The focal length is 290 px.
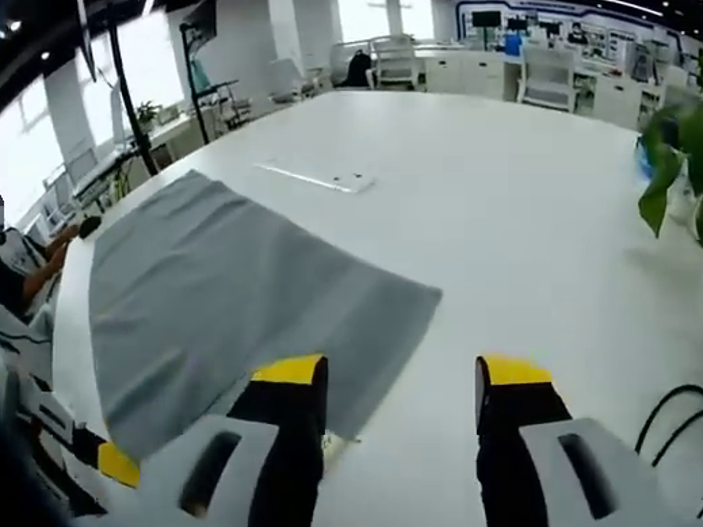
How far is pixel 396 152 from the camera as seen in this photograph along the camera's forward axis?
0.468 metres

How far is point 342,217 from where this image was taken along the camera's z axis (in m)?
0.352

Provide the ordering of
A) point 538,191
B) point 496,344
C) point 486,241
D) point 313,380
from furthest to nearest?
point 538,191, point 486,241, point 496,344, point 313,380

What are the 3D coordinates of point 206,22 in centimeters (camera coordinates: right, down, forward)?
(-109.7, -156.8, 123.9)

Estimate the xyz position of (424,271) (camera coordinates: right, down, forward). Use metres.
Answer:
(0.068, 0.008, 0.260)

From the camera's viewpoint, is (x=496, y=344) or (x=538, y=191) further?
(x=538, y=191)

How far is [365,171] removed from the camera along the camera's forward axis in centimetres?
43.4

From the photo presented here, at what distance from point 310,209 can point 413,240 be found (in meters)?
0.156

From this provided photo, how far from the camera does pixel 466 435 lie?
149 mm

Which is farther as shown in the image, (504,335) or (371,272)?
(371,272)

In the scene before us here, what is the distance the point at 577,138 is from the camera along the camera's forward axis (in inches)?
16.22

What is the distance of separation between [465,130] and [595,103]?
2107mm

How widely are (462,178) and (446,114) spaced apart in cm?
34.4

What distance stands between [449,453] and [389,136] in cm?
54.7

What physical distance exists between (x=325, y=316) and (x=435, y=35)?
7504 millimetres

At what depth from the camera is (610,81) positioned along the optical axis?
1144 mm

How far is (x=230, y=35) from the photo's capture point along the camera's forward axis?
11.249 feet

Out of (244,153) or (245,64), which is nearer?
(244,153)

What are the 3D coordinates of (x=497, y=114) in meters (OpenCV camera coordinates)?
(0.352, -0.363, 0.564)

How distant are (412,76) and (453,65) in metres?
0.461

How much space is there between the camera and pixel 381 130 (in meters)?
0.570

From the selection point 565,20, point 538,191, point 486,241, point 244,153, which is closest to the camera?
point 486,241

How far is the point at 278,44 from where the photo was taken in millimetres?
3763
